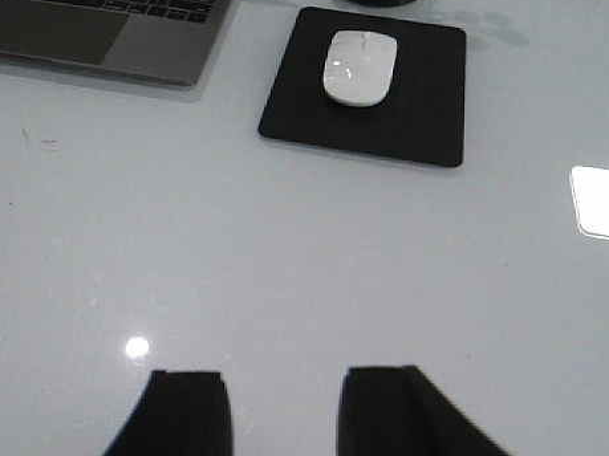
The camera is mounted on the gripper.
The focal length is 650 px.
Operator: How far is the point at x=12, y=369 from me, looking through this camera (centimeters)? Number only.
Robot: 36.6
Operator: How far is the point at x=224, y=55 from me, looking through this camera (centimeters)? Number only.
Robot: 59.8
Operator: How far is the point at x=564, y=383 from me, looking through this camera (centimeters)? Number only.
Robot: 39.2
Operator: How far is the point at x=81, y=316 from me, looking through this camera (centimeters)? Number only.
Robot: 39.4
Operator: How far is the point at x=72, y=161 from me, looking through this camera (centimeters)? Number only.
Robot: 48.7
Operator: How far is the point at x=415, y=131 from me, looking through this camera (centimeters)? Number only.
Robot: 53.9
